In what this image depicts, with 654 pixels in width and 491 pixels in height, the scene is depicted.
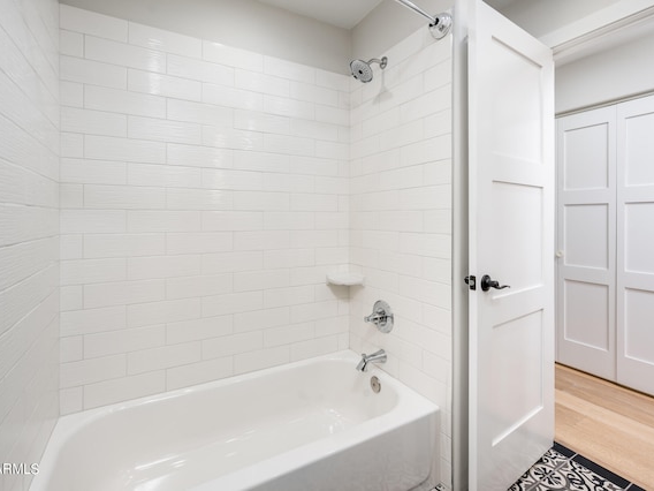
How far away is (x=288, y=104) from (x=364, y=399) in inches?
70.4

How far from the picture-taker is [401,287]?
176 cm

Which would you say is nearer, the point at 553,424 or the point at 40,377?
the point at 40,377

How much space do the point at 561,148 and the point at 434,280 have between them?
7.02ft

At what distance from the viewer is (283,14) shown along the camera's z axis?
1915 mm

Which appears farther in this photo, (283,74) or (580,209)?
(580,209)

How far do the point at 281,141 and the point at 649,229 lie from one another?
263cm

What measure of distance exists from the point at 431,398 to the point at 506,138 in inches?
49.2

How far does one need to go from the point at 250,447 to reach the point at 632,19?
258 centimetres

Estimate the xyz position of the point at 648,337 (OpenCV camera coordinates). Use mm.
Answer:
(2301, 654, 2342)

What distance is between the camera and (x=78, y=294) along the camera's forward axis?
1473 millimetres

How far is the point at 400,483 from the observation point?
1.42 m

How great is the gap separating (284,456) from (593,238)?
282cm

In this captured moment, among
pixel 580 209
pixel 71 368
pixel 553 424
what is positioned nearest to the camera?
pixel 71 368

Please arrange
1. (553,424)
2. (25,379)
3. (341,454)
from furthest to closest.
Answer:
1. (553,424)
2. (341,454)
3. (25,379)

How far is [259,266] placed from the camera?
6.20 feet

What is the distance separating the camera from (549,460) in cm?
172

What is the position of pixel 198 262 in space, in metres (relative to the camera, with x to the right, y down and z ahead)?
(-0.68, 0.09, 1.72)

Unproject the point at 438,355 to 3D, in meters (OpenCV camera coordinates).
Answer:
(0.53, 0.52, 1.54)

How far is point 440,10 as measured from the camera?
1.54 meters

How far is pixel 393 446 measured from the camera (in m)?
1.38

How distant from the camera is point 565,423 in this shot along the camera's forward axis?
6.69 ft

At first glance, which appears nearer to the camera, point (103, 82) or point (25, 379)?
point (25, 379)
